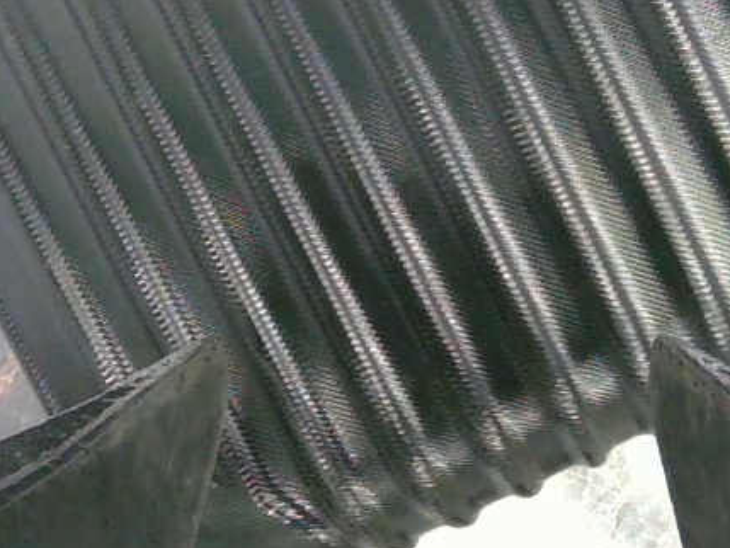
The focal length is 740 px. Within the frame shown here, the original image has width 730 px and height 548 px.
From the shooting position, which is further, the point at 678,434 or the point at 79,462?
the point at 678,434

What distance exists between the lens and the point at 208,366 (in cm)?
14.2

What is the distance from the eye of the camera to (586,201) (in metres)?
0.141

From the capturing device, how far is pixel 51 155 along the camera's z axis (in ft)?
0.612

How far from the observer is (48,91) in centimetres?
18.7

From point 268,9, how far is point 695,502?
0.452 feet

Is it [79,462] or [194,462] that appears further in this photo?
[194,462]

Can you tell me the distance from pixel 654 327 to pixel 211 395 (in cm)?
8.7

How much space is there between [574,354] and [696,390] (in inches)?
1.29

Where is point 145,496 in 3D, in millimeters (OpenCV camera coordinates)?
(-32, 33, 114)

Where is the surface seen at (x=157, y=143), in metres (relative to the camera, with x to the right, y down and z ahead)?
(-0.049, -0.031, 0.181)

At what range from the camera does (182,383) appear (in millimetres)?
129

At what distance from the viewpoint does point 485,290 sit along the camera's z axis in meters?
0.147

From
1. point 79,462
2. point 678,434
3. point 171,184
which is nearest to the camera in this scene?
point 79,462

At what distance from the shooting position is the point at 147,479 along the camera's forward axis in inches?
4.52

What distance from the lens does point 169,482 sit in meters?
0.123

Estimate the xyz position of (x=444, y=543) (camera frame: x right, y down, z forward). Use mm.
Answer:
(44, 146, 398)

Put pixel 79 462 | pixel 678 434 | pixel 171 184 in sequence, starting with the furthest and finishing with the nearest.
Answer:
pixel 171 184 → pixel 678 434 → pixel 79 462

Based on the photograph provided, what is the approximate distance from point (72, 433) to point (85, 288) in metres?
0.091

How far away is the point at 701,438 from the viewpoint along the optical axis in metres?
0.112

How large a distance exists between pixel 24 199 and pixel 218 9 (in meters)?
0.066
